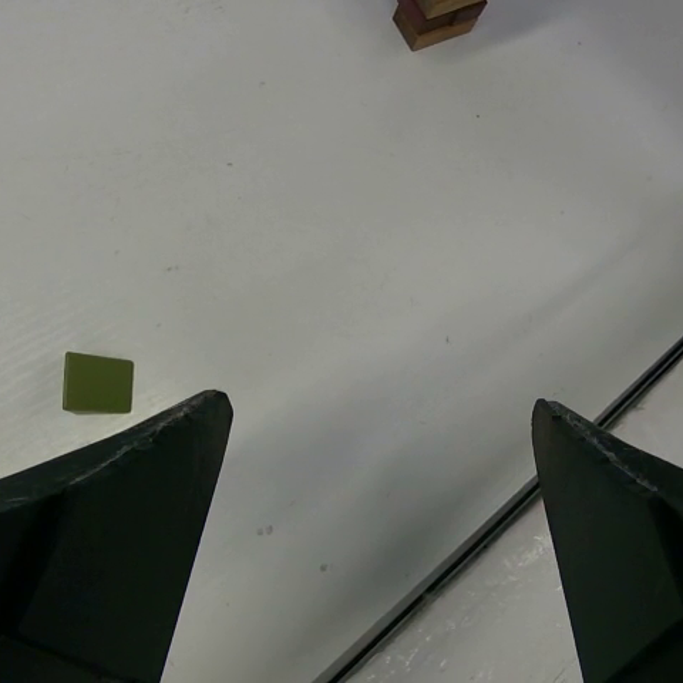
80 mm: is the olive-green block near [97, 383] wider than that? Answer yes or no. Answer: No.
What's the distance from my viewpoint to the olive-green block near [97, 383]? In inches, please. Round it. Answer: 11 in.
